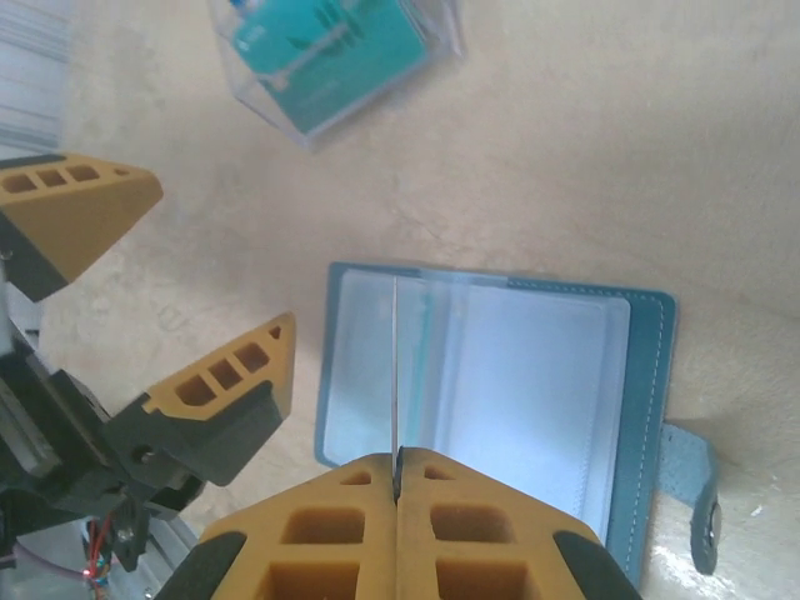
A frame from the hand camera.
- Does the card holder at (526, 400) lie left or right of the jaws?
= right
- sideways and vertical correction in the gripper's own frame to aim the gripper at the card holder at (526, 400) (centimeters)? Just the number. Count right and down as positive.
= 4.6, 4.3
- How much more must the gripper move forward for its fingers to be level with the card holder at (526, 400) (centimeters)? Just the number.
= 7.6
